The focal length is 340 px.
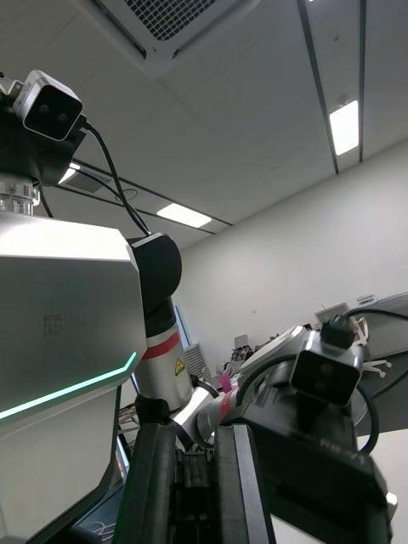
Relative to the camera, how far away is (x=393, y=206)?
4488 millimetres

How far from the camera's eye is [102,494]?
12.20 inches

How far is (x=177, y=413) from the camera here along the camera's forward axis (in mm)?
478

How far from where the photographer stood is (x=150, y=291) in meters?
0.453

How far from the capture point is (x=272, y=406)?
26.2 cm

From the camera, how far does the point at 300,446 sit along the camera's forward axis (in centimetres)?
22.6

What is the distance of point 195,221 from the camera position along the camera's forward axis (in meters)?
4.851

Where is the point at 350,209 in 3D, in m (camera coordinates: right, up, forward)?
(2.157, 0.905, 4.742)

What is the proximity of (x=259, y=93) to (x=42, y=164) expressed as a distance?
2.793 metres

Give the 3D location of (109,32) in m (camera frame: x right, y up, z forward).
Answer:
(-0.466, 1.246, 1.711)

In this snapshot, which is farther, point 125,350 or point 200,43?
point 200,43

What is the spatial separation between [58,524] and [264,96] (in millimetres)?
3037

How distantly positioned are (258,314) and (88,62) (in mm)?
4083

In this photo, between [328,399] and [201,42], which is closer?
[328,399]

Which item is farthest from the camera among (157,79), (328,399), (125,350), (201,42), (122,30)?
(157,79)

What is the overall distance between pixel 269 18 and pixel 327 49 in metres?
0.683

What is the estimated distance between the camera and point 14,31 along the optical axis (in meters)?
1.590

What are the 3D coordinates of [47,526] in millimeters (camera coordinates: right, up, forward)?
(-118, -197, 256)

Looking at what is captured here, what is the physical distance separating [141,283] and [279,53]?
253.9 cm

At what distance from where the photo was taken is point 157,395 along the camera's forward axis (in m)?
0.487

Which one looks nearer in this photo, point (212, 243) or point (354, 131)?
point (354, 131)

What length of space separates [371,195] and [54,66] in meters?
4.255

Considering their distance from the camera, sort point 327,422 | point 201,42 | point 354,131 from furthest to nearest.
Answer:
point 354,131 > point 201,42 > point 327,422
